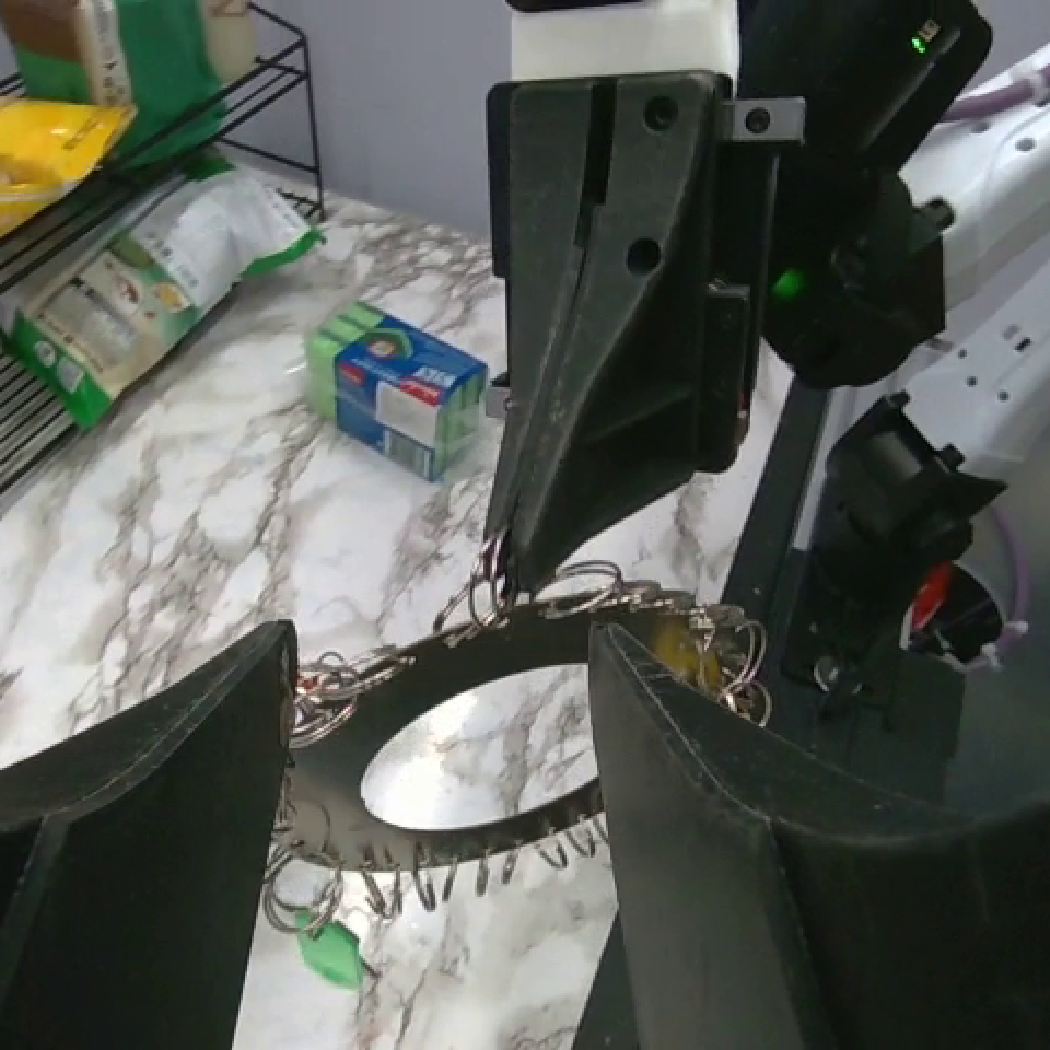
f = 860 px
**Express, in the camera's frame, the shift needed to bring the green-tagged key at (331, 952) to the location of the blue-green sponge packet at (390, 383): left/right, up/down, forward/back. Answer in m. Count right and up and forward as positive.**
(0.015, 0.316, 0.154)

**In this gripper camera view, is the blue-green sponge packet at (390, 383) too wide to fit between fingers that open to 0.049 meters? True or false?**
True

